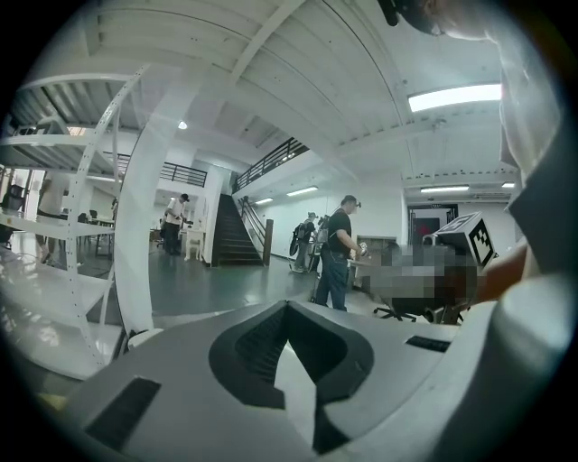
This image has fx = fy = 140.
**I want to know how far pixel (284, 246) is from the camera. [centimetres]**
Estimated at 512.8cm.

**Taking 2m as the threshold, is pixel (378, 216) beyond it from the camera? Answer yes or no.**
Yes

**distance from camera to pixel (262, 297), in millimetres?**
That's 1723mm.

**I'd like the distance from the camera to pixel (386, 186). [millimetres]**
Approximately 2744mm.

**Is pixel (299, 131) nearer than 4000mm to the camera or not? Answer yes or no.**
Yes

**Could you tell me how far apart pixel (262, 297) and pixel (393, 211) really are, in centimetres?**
It comes to 313.3cm.

